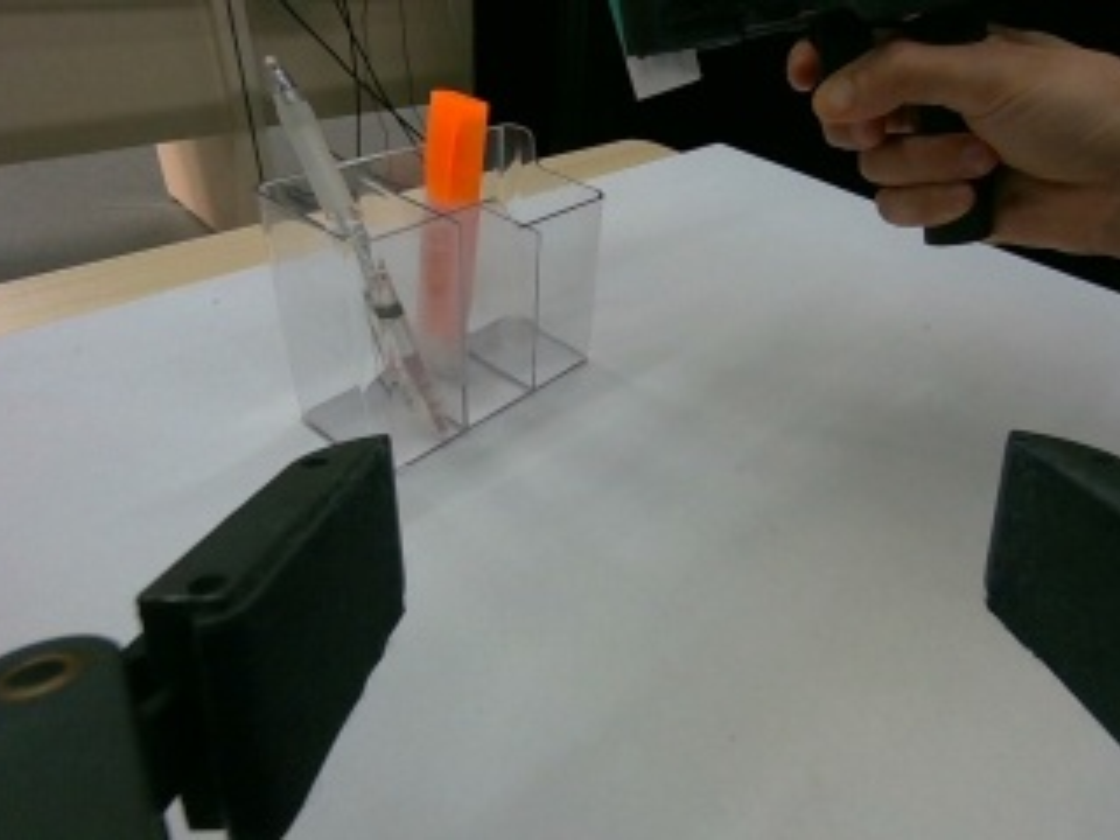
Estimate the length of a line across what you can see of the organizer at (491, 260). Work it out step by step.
Actual size ≈ 13.1 cm
Opposite edges: (286, 334), (593, 263)
Apparent size = √((593 − 286)² + (334 − 263)²) = 315 px
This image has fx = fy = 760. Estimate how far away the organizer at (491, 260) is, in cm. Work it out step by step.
Depth = focal length × actual size ÷ apparent size = 760 × 13.1 ÷ 315 = 31.6 cm
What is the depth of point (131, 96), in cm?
142.9
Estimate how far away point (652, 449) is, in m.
0.331
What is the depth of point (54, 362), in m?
0.336
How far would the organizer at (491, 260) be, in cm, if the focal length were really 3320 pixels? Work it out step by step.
Depth = focal length × actual size ÷ apparent size = 3320 × 13.1 ÷ 315 = 138.1 cm
